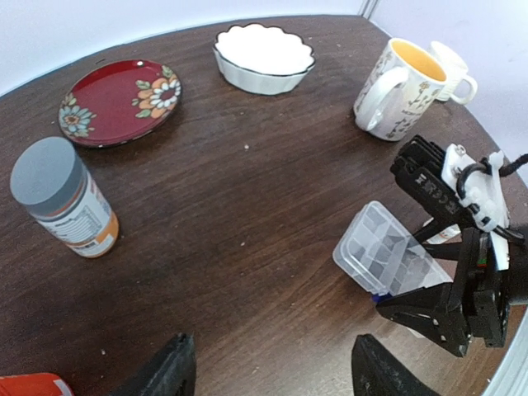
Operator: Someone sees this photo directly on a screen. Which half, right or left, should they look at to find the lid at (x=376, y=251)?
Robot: right
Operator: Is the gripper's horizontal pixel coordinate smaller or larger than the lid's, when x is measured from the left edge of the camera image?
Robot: smaller
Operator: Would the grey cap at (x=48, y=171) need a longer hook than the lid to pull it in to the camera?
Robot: no
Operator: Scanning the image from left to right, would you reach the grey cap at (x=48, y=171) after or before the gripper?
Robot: before
